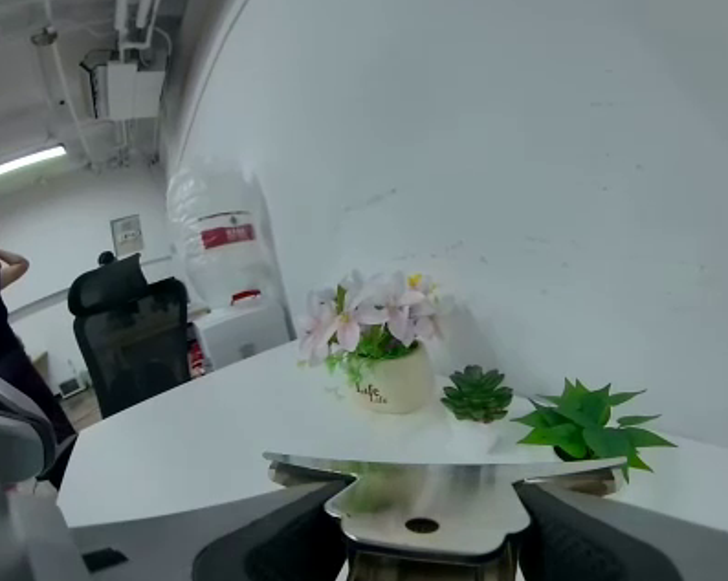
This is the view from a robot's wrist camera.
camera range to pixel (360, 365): 0.349 m
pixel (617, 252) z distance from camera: 0.236 m
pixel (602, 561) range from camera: 0.031 m
